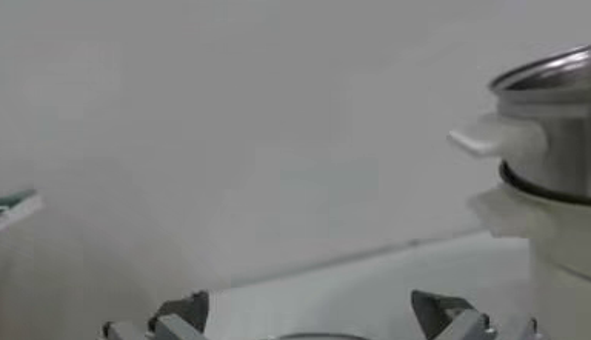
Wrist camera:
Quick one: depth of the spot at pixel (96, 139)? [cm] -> About 69.7 cm
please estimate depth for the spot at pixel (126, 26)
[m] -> About 0.664 m
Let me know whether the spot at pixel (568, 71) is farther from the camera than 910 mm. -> No
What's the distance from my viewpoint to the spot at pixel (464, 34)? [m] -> About 0.645 m
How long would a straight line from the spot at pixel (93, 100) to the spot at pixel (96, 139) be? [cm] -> About 5.3 cm
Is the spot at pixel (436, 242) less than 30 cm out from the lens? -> No
